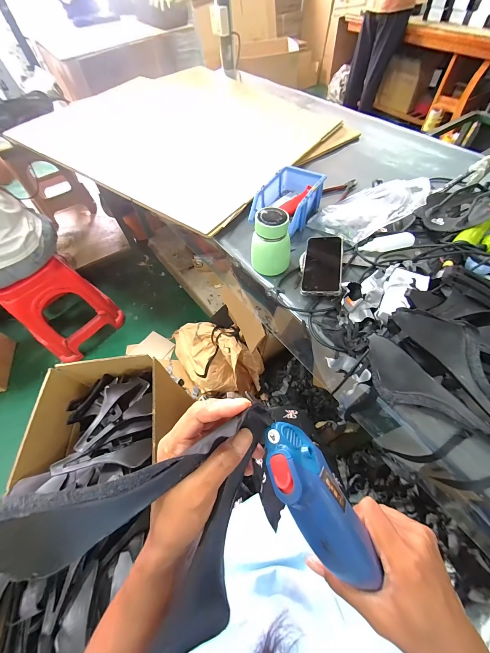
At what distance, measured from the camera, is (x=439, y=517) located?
0.842 meters

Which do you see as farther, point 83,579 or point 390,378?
point 83,579

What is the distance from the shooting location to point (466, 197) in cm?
60.0

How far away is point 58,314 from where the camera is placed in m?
1.660

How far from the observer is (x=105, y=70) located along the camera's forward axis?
5.059 feet

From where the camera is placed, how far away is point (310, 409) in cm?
101.3

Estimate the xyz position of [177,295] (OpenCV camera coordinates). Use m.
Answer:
(-0.450, -0.205, 1.696)

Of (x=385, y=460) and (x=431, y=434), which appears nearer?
(x=431, y=434)

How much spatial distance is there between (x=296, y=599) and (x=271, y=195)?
772 millimetres

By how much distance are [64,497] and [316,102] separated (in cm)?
148.8

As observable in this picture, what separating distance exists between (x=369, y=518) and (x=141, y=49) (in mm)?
2387

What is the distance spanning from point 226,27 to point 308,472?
6.178ft

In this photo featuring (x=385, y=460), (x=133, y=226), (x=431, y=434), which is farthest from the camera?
(x=133, y=226)

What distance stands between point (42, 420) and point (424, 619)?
2.939 feet

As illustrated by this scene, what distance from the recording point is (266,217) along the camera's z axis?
0.476m

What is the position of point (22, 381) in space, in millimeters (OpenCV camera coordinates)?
(-1314, 325, 1516)

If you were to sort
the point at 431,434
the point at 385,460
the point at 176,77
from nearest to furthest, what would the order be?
the point at 431,434 < the point at 385,460 < the point at 176,77

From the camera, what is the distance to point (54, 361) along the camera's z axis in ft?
5.091

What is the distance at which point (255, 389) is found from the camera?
1139 mm

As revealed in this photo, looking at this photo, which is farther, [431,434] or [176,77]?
[176,77]

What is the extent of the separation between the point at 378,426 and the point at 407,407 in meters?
0.179

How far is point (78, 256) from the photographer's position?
1712mm

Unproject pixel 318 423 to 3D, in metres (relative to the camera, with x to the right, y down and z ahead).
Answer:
(0.287, 0.383, 1.006)
